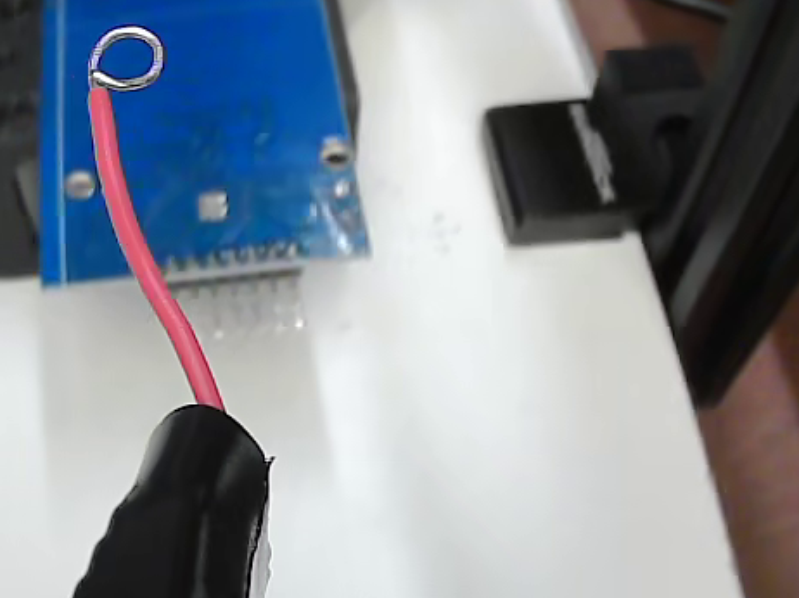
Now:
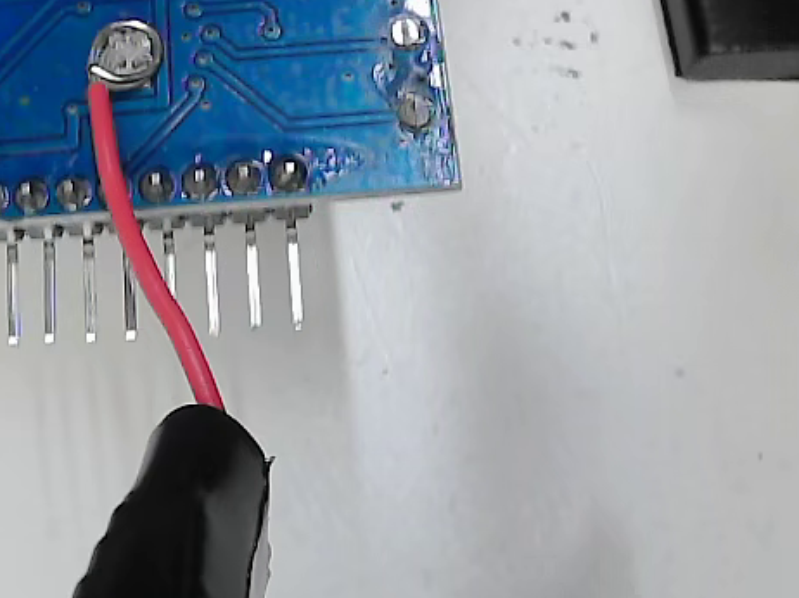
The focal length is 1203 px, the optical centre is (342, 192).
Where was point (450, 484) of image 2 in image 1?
[388, 467]
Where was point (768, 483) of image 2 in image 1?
[584, 461]
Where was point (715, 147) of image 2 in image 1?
[533, 281]
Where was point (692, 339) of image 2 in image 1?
[526, 384]
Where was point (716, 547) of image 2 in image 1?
[554, 497]
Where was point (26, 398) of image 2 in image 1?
[138, 435]
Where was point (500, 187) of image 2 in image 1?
[405, 310]
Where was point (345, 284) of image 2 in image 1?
[319, 365]
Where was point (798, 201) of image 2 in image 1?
[589, 306]
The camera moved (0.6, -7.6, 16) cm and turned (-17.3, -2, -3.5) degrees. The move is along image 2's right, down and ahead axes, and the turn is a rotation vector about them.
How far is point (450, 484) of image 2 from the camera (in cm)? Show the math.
Same point in image 1: (388, 467)
Lens distortion: too large to triangulate
Depth by eye: about 20.4 cm
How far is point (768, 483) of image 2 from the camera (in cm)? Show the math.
Same point in image 1: (584, 461)
Lens distortion: too large to triangulate
Depth by eye: about 20.6 cm
